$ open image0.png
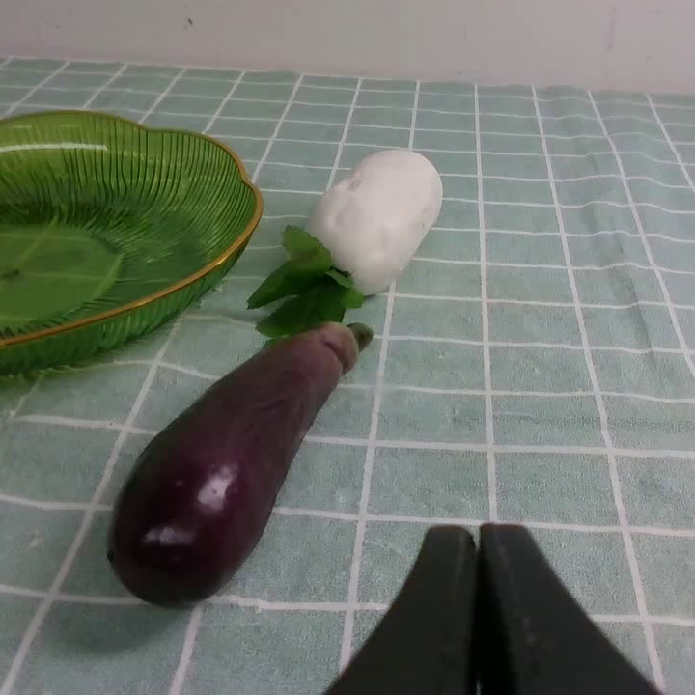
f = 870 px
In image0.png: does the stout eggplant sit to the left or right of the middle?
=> Left.
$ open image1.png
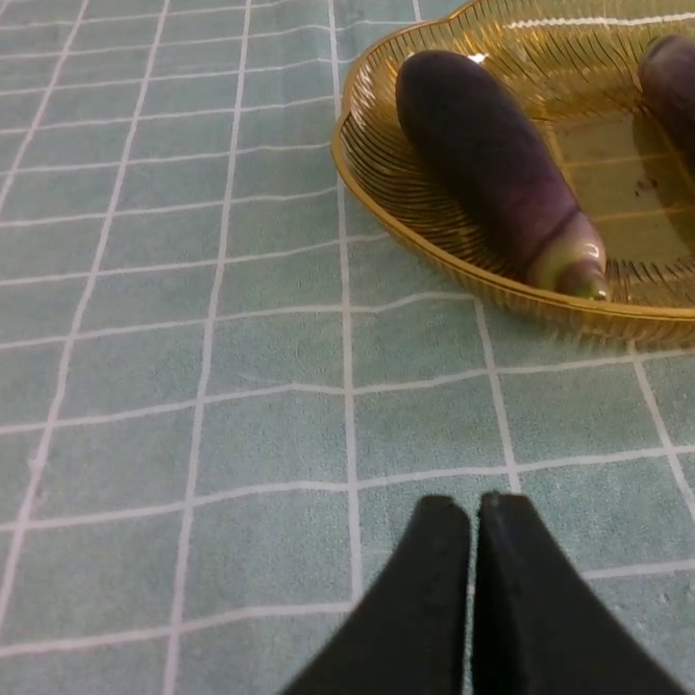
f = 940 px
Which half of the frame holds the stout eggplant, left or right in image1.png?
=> Right.
